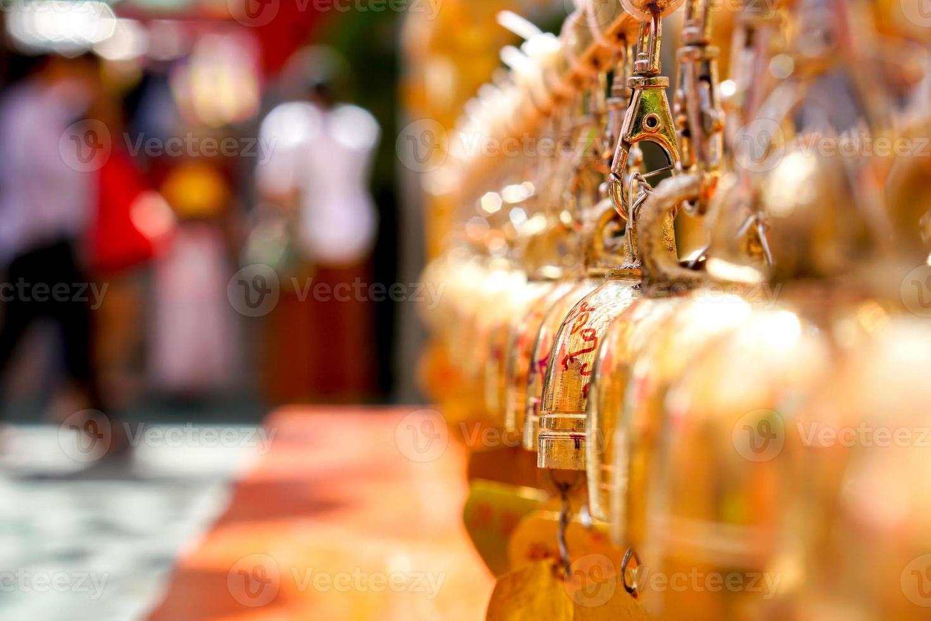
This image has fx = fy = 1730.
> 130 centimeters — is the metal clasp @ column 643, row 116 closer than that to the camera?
Yes.
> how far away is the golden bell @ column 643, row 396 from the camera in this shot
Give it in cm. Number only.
50.4
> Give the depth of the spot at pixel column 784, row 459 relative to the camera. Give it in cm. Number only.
45.9
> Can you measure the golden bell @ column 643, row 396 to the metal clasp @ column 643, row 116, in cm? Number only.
15.6
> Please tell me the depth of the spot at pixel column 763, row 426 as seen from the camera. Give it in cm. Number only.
46.3
